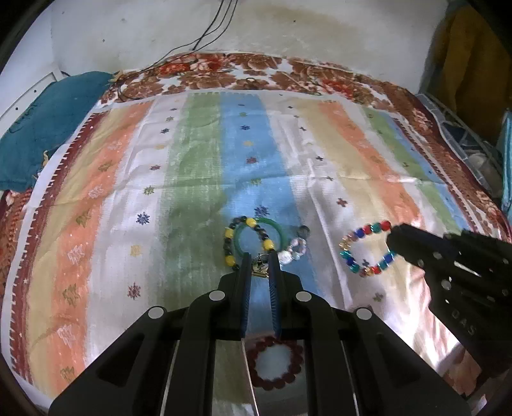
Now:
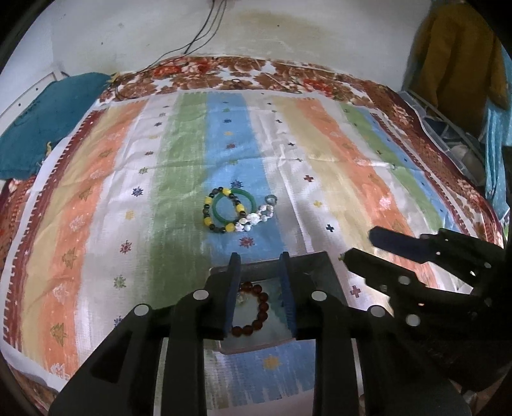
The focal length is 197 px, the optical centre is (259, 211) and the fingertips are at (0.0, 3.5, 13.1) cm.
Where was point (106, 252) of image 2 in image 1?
[112, 295]
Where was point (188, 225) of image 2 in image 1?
[207, 265]
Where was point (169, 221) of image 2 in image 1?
[183, 260]
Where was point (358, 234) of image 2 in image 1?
[392, 268]
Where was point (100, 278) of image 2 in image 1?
[108, 325]
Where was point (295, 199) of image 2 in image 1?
[328, 229]
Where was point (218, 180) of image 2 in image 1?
[239, 206]
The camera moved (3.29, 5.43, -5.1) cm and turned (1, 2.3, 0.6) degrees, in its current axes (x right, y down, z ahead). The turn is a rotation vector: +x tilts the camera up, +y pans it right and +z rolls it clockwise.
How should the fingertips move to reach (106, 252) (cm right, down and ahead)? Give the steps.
Match in image 1: (112, 295)
Lens distortion: too large to triangulate
Depth ≈ 23.1 cm
Right of the camera ≈ -23.7 cm
Down from the camera ≈ 6.4 cm
Offset = (right, down, depth) − fingertips = (-23.7, 6.4, 23.1) − (0.0, 3.5, 13.1) = (-23.7, 2.9, 10.0) cm
Between the fingers? no
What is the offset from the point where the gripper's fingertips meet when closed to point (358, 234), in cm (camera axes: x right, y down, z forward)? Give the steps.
Match in image 1: (392, 268)
Lens distortion: too large to triangulate
Depth ≈ 32.3 cm
Right of the camera ≈ 18.0 cm
Down from the camera ≈ 4.2 cm
Offset = (right, down, depth) − fingertips = (18.0, 4.2, 32.3) − (0.0, 3.5, 13.1) = (18.0, 0.7, 19.2) cm
Between the fingers? no
